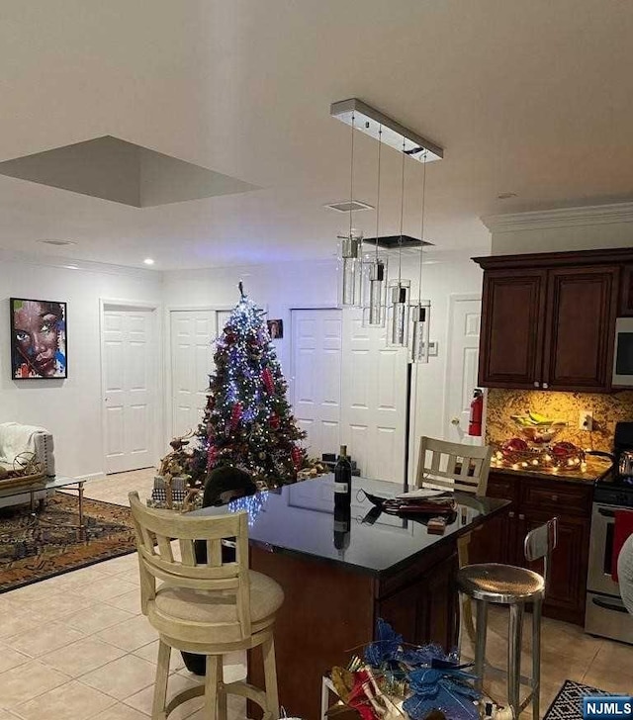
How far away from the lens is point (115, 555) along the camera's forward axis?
15.5 feet

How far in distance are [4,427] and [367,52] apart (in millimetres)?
5645

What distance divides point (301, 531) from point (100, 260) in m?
5.60

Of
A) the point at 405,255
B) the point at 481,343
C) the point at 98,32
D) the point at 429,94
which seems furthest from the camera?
the point at 405,255

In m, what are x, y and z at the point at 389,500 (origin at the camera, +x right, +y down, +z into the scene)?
(0.35, 0.67, 2.86)

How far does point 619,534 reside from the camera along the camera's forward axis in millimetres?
3375

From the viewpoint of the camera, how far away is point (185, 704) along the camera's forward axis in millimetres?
2789

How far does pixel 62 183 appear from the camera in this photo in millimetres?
3777

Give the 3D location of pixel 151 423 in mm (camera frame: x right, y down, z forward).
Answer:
(-2239, 867, 8141)

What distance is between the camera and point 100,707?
276cm

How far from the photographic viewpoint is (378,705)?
1.36m

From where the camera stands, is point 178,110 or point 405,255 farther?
point 405,255

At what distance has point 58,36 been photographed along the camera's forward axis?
186 cm

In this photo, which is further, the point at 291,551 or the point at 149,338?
the point at 149,338

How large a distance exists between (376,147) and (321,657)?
227cm

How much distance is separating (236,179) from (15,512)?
4.10m

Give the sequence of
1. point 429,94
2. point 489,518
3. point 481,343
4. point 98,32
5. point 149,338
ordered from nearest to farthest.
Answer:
point 98,32, point 429,94, point 489,518, point 481,343, point 149,338

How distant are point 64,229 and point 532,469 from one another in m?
4.21

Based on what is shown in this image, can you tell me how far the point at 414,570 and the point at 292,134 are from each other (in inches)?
77.2

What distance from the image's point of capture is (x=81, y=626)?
356 cm

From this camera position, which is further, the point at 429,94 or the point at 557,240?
the point at 557,240

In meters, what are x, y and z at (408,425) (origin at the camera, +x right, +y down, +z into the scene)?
(0.98, 0.70, 6.37)

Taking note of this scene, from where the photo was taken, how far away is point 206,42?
1.86 metres
